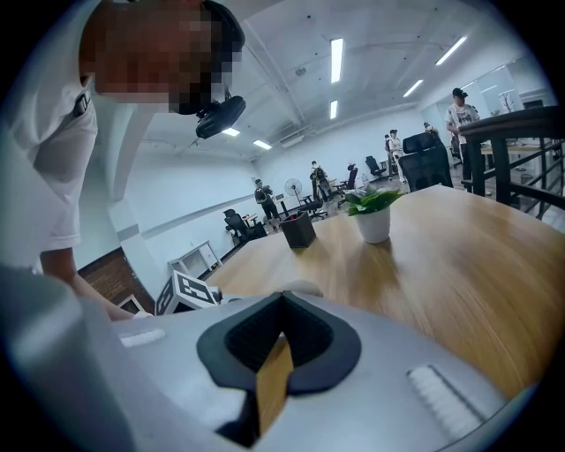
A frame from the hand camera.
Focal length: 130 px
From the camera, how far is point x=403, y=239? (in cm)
27.5 centimeters.
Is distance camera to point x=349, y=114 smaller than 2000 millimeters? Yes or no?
No.
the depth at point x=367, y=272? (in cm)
About 25.1 centimeters from the camera.
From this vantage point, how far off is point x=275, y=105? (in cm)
It's 295.0 centimeters away.
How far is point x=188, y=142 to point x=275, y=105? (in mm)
roughly 2513 millimeters
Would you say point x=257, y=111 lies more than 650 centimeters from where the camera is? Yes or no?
No.
